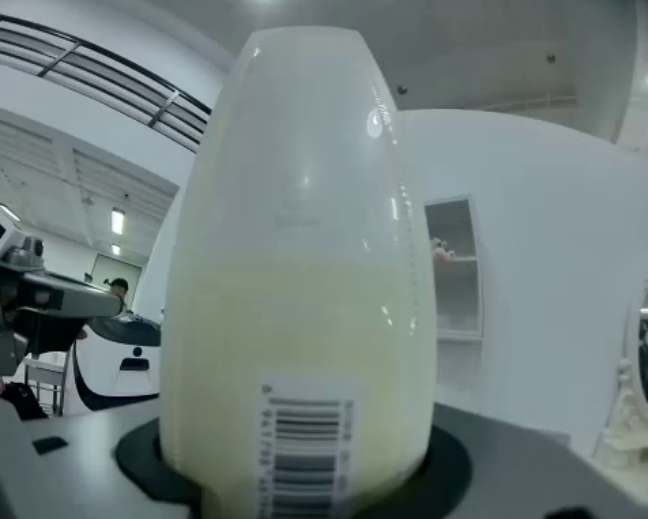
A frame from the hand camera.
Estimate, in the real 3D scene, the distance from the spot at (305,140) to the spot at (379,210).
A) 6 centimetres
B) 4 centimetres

B

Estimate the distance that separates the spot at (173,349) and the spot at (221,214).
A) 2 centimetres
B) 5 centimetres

B

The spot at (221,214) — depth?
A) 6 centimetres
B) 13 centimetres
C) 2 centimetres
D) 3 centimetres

A

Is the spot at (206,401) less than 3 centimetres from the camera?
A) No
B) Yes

A

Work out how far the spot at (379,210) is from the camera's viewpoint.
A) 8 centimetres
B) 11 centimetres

A

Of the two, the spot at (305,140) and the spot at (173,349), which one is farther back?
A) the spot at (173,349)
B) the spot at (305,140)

B

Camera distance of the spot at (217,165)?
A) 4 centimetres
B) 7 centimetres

B

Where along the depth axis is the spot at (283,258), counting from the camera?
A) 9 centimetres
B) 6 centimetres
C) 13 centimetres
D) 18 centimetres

B

